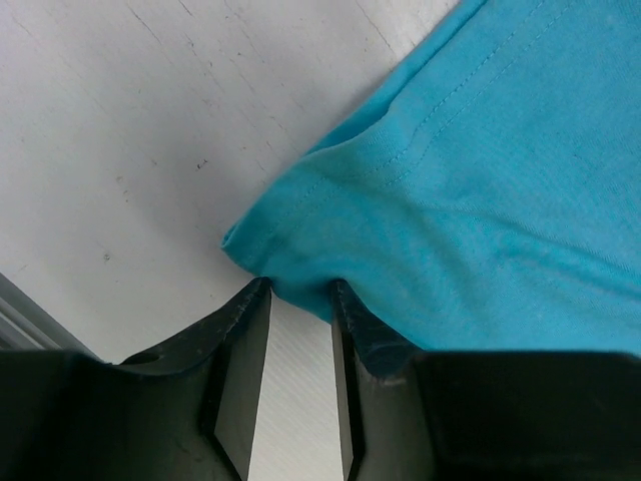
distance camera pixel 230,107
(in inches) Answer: 5.1 inches
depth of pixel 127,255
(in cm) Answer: 15.6 centimetres
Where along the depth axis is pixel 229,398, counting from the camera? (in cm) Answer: 8.1 centimetres
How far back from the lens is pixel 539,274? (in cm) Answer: 13.8 centimetres
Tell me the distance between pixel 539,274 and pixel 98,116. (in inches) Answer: 6.5 inches
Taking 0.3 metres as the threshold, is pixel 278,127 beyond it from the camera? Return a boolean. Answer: False
